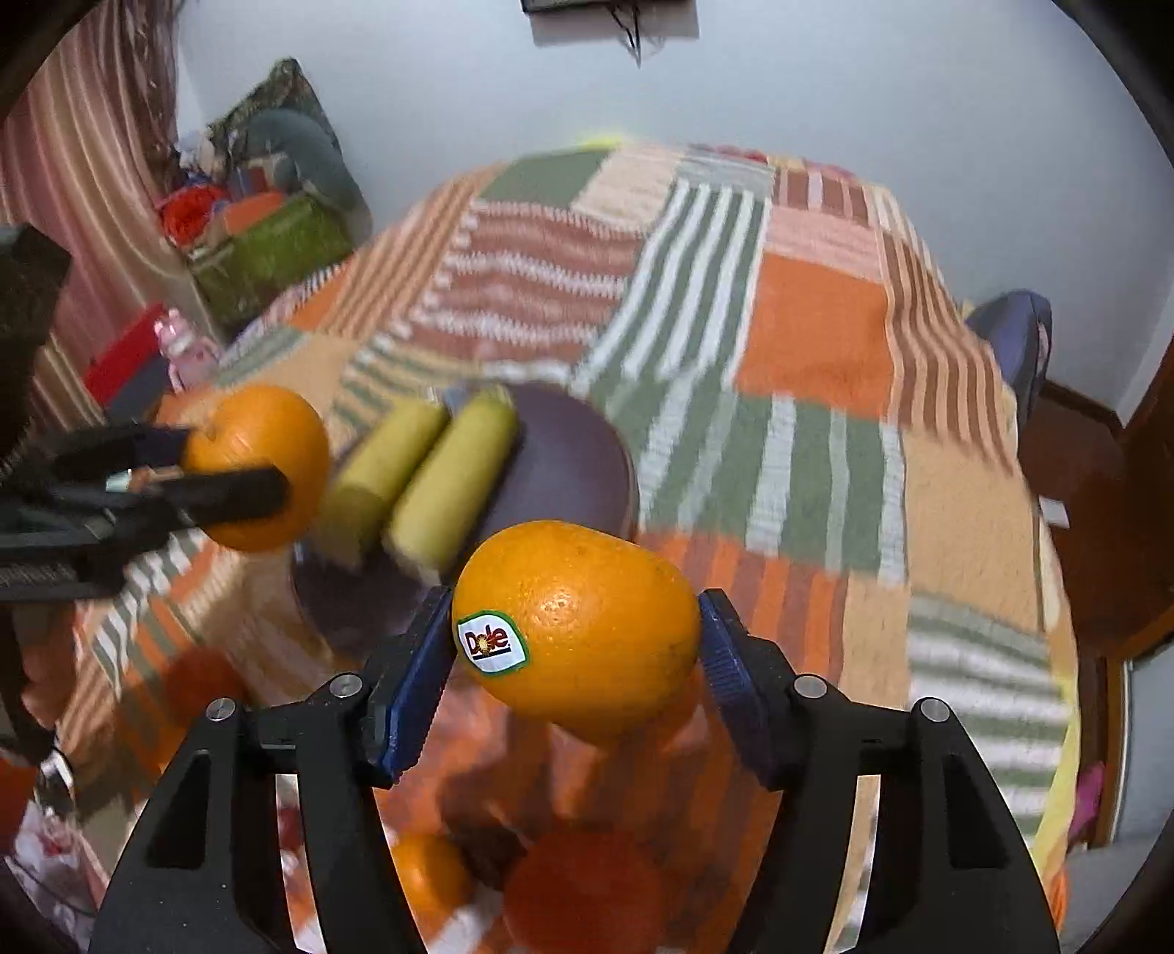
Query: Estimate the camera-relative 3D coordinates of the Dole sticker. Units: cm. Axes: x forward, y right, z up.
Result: (9.5, -1.8, -3.5)
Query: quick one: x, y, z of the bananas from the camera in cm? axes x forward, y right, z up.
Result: (21.4, -7.2, 0.1)
